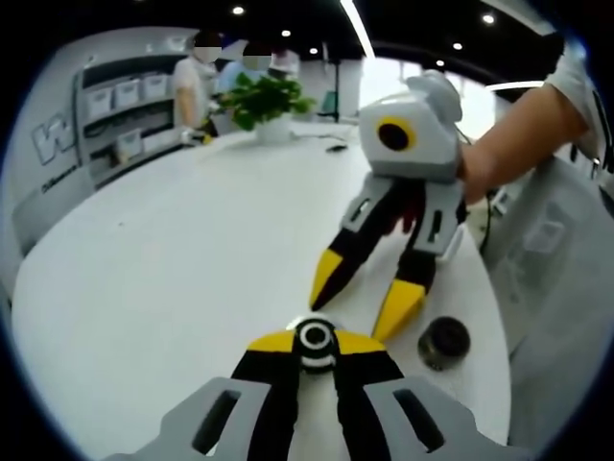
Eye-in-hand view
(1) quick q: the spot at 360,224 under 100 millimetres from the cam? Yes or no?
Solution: No
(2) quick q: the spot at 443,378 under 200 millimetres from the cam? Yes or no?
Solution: Yes
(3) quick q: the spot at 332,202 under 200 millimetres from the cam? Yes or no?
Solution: No
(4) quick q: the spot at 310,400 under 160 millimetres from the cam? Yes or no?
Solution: Yes
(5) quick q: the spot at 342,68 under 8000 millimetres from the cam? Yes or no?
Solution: Yes
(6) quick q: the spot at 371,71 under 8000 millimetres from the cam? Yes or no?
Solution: Yes
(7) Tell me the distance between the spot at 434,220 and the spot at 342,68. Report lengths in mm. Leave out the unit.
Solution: 4947
